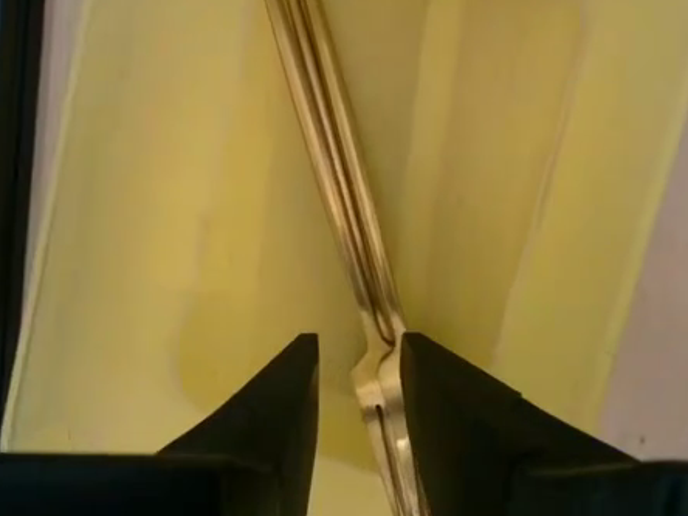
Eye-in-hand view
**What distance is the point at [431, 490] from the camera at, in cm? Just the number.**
8.6

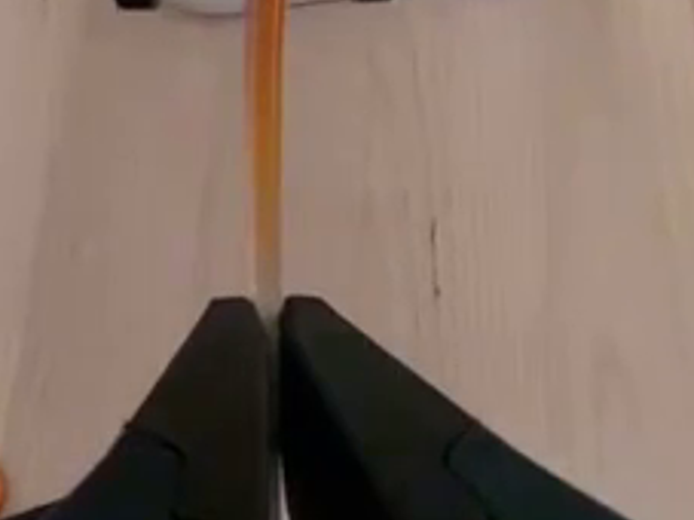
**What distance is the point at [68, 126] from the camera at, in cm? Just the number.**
29.8

